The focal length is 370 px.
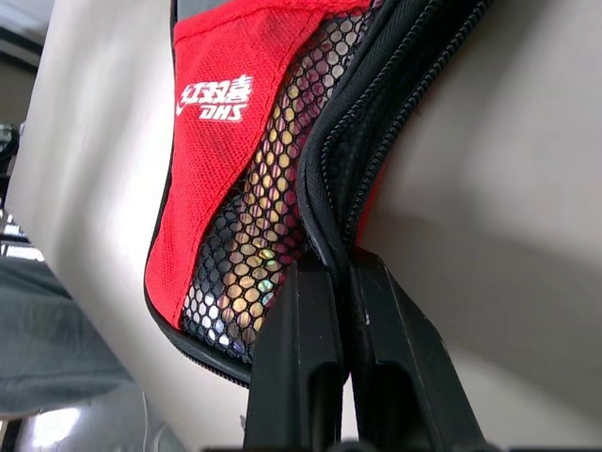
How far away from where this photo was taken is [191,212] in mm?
128

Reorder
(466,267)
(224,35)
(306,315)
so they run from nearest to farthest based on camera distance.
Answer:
(306,315) < (466,267) < (224,35)

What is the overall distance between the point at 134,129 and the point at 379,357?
0.920 ft

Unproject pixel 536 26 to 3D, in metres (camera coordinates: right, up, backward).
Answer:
(0.061, 0.051, -0.093)

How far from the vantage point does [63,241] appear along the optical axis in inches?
14.37

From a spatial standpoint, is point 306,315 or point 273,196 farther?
point 273,196

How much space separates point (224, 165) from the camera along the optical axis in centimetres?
12.2

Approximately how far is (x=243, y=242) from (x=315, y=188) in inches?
1.28

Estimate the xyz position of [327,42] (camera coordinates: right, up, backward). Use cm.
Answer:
(0.9, 5.5, -11.0)

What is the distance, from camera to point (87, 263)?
310 millimetres

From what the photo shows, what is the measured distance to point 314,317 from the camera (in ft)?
0.223

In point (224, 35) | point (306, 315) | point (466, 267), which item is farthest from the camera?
point (224, 35)

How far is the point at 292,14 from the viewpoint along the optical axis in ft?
0.397

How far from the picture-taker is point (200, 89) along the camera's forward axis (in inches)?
5.42

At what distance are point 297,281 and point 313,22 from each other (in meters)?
0.083

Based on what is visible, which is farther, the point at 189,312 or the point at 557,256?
the point at 189,312

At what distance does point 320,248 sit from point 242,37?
87 mm

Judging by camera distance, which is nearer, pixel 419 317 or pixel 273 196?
pixel 419 317

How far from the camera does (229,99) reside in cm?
12.8

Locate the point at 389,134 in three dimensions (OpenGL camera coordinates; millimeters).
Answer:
(23, 23, -92)

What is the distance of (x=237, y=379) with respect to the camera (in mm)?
106

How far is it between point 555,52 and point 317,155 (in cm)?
6.4

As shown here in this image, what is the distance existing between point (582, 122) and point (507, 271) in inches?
1.53
